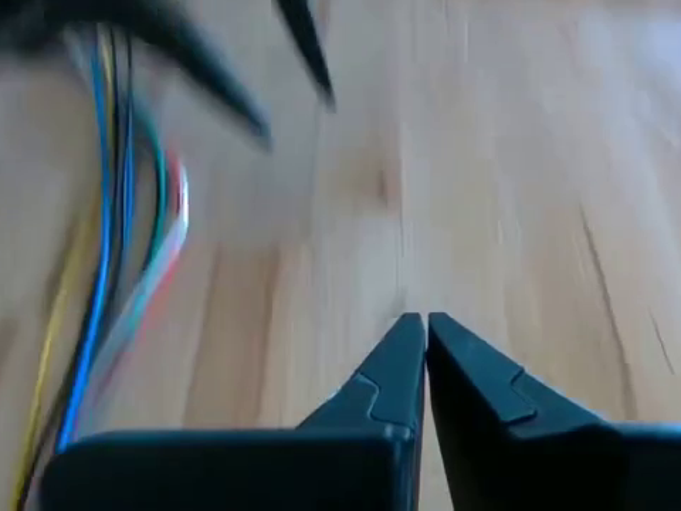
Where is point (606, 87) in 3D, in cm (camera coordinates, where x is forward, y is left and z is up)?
(24.9, -15.3, 9.7)

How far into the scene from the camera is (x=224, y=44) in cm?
28.1

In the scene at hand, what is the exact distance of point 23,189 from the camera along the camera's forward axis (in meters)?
0.24

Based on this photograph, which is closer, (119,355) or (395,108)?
(119,355)

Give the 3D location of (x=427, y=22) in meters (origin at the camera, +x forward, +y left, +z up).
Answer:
(0.281, -0.054, 0.145)

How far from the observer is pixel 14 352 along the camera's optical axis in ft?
0.66

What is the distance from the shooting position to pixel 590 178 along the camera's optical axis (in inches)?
8.76

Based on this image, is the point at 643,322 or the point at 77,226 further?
the point at 77,226

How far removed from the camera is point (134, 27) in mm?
168

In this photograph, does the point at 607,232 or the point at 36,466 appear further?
the point at 607,232

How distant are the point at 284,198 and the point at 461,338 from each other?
6.21 inches

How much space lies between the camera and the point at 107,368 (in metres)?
0.20

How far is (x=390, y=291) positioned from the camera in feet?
0.66

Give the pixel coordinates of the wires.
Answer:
[117,243]

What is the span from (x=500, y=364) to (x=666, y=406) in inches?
5.87

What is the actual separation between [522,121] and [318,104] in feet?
0.37

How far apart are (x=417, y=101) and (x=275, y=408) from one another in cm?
17.5

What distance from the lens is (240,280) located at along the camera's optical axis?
210 millimetres
